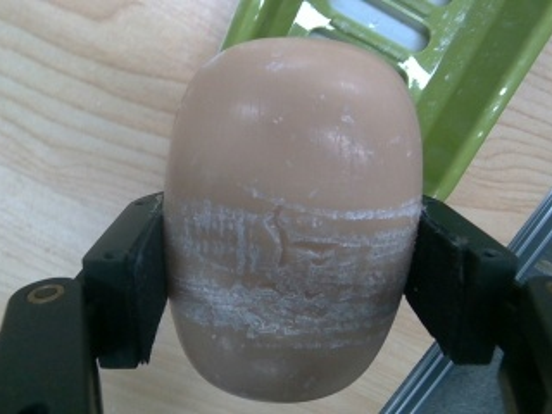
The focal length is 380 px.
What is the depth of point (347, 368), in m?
0.075
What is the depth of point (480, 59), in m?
0.133
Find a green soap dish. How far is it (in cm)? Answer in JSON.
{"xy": [461, 45], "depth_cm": 13.8}
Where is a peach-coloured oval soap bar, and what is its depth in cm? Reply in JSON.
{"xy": [290, 202], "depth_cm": 5.9}
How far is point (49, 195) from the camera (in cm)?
16.6
